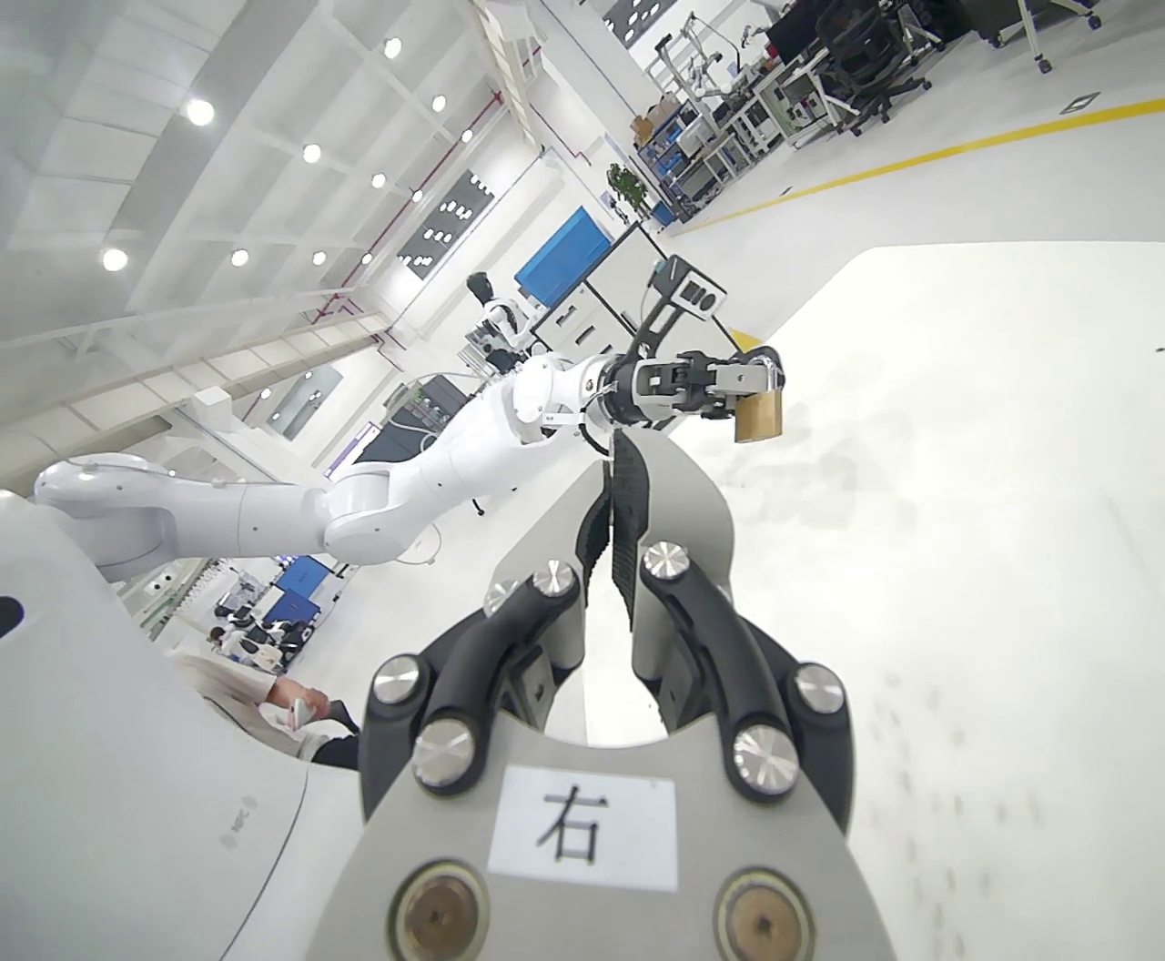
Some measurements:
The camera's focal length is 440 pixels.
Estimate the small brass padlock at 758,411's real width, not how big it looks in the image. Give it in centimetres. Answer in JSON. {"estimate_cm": 3.5}
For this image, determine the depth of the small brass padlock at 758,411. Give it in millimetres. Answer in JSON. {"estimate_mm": 332}
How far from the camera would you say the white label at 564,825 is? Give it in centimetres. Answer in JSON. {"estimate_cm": 5.5}
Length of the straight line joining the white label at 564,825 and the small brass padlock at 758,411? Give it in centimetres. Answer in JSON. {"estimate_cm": 31.6}
